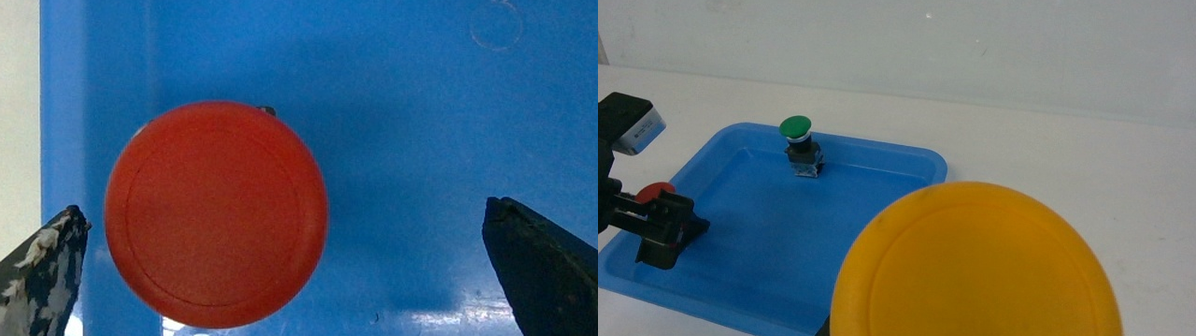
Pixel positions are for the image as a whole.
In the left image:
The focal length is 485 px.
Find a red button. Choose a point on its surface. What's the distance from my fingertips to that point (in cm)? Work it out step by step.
Where the fingertips would meet: at (287, 218), depth ~ 10.0 cm
Red button: at (216, 214), depth ~ 8.2 cm
Ahead = object depth - fingertip depth = 8.2 - 10.0 = -1.8 cm
Right of the fingertips ~ -1.4 cm
Down from the fingertips ~ -0.5 cm
Total distance = sqrt(ahead**2 + right**2 + down**2) = sqrt((-1.8)**2 + (-1.4)**2 + (-0.5)**2) = 2.3 cm
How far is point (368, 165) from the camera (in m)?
0.15
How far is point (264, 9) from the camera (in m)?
0.16
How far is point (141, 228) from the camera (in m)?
0.08
